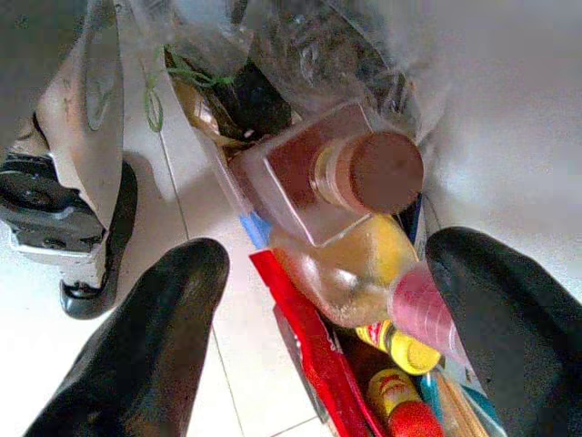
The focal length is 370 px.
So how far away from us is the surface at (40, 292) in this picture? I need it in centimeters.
The surface at (40, 292) is at a depth of 52.8 centimeters.
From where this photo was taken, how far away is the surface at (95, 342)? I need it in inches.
Measured from the camera, the surface at (95, 342) is 2.5 inches away.
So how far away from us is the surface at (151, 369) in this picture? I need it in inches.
In camera coordinates, the surface at (151, 369) has a depth of 2.4 inches.
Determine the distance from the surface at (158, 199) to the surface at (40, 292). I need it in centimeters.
Measured in 3D, the distance from the surface at (158, 199) to the surface at (40, 292) is 21.1 centimeters.
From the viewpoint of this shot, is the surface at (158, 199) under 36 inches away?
Yes
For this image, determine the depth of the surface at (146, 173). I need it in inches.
From the lens, the surface at (146, 173) is about 21.7 inches away.
